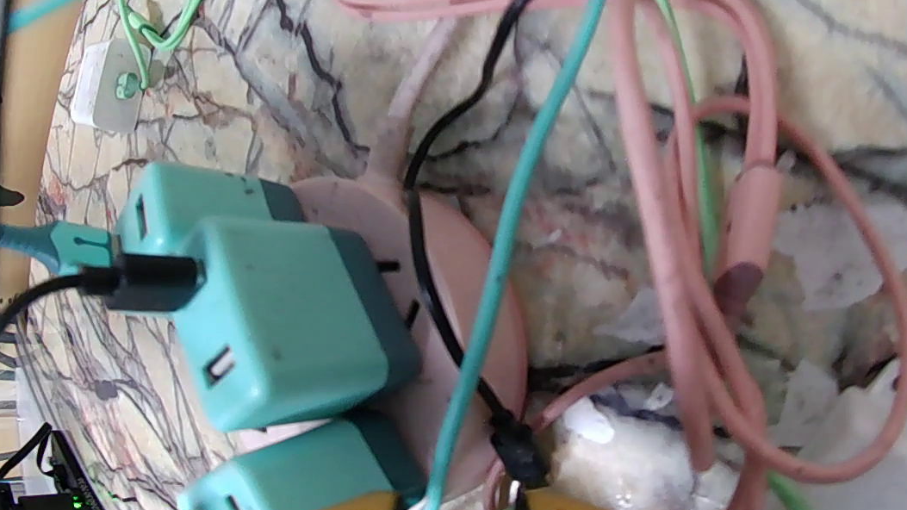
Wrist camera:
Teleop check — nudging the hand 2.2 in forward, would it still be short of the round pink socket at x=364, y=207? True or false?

True

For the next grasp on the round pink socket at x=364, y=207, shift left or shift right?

Left

